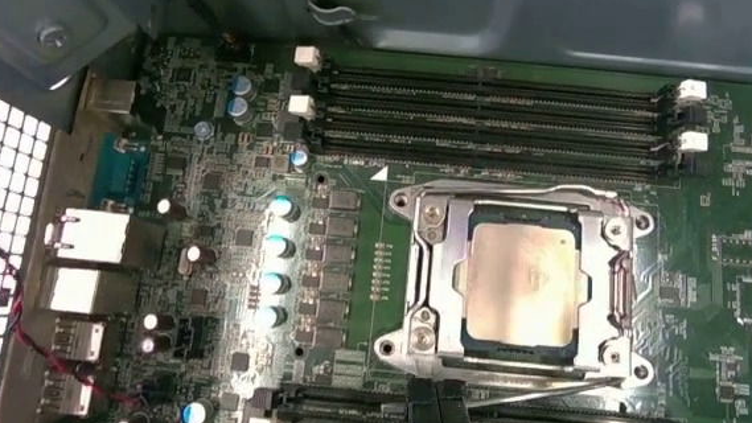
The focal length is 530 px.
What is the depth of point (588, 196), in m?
0.202
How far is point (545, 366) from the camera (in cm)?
18.6
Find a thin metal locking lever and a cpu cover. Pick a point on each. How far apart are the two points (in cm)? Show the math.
Thin metal locking lever: at (554, 391), depth ≈ 18.9 cm
Cpu cover: at (431, 276), depth ≈ 19.4 cm
Difference in the image plane ≈ 6.0 cm
Depth difference = 19.4 − 18.9 = 0.5 cm
Total distance = √(difference in the image plane² + depth difference²) = √(6.0² + 0.5²) = 6.0 cm
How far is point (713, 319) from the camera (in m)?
0.196
